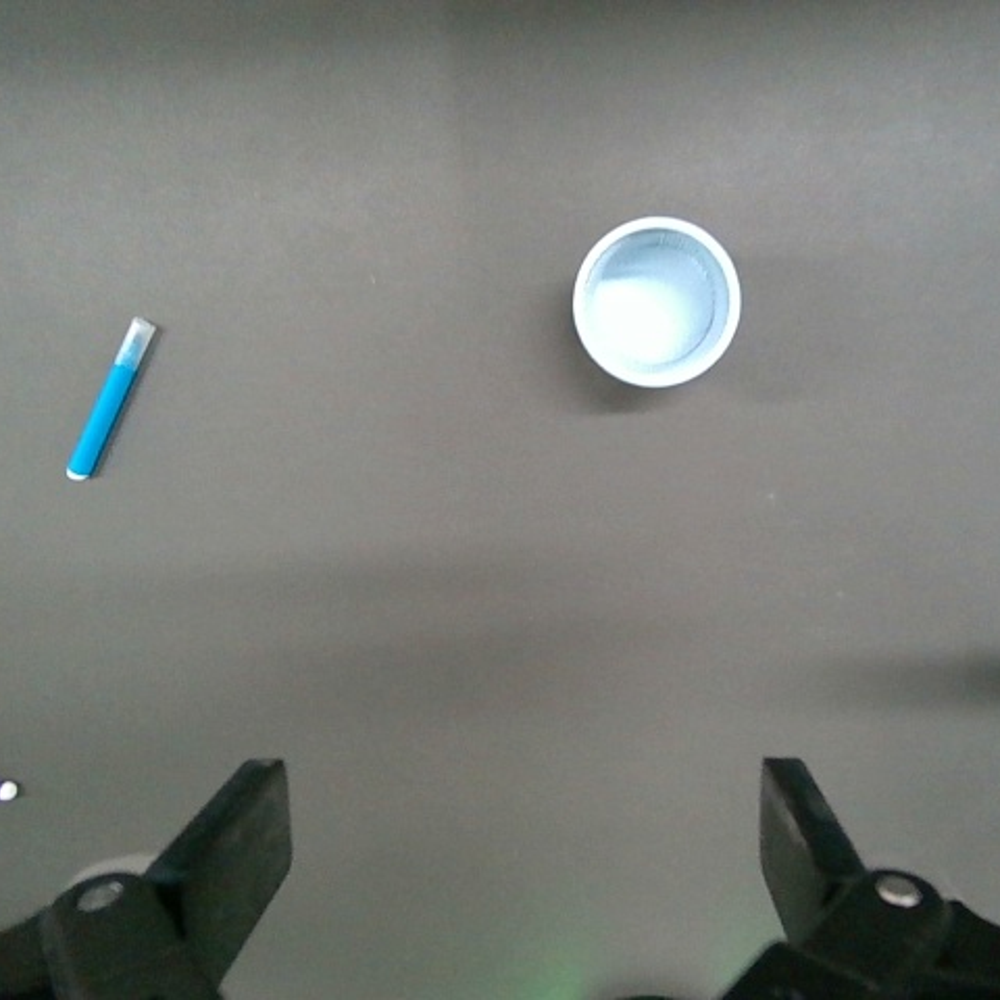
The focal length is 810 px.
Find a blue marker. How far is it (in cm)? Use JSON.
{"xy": [109, 398], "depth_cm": 58.2}
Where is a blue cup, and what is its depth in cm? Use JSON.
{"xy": [657, 303], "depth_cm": 51.1}
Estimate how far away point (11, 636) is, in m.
0.65
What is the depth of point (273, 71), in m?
0.52
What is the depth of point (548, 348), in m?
0.55
